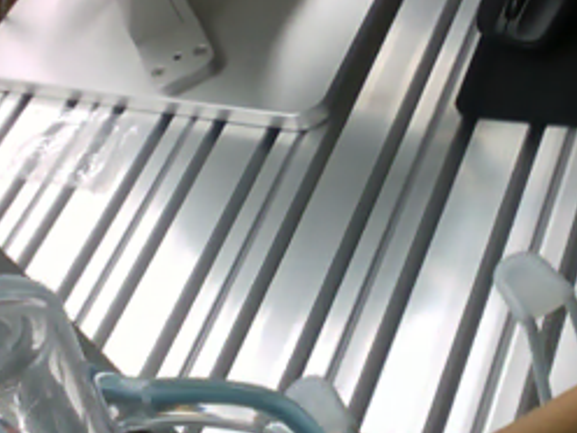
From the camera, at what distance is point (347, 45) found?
637mm

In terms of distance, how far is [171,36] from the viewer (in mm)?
677

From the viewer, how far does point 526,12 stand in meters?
0.59

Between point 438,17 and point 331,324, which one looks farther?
point 438,17

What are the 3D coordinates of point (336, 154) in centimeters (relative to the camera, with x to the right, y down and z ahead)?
(2.8, -3.6, 61.0)

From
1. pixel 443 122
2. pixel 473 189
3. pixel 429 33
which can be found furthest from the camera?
pixel 429 33

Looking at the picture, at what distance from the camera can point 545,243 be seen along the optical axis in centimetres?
53.0

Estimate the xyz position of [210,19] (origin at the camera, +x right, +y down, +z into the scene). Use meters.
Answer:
(-0.052, -0.131, 0.697)

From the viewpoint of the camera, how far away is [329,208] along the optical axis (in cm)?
58.8

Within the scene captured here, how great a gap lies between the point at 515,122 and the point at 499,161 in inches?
1.10

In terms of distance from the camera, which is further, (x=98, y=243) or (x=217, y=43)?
(x=217, y=43)

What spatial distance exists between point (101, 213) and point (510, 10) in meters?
0.27

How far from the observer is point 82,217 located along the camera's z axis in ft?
2.12

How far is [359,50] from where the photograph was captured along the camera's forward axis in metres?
0.65

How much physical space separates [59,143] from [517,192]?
30.7 centimetres

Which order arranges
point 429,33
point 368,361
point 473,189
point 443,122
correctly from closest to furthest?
point 368,361 < point 473,189 < point 443,122 < point 429,33

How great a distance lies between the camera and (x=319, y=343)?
21.24 inches

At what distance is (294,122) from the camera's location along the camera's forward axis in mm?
623

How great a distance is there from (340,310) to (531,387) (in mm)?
107

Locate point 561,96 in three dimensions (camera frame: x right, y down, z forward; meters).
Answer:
(0.152, -0.067, 0.578)

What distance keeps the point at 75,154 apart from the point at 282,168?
0.487 feet

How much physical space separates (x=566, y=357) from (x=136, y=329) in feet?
0.76

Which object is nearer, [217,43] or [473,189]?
[473,189]
